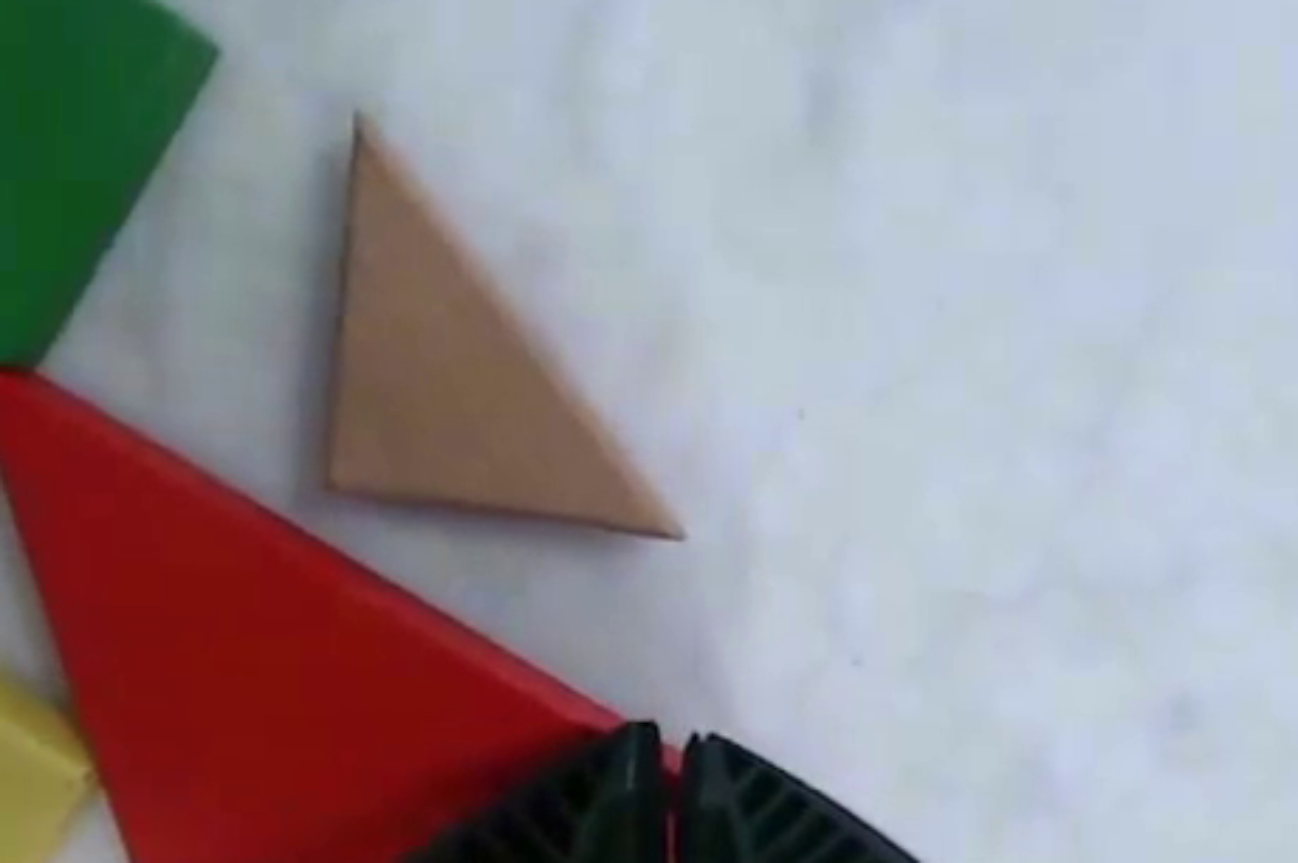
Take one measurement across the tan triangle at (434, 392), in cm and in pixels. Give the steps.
True size ≈ 2.4 cm
Edge pixels: (322, 479), (523, 324)
Size in pixels = √((523 - 322)² + (479 - 324)²) = 254 px
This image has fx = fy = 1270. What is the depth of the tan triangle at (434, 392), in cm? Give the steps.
Depth = focal length · true size / size in pixels = 1270 · 2.4 / 254 = 12.0 cm
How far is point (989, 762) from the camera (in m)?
0.139
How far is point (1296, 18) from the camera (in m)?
0.129
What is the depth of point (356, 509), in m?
0.130
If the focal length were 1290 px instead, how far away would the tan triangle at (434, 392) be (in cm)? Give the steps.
Depth = focal length · true size / size in pixels = 1290 · 2.4 / 254 = 12.2 cm
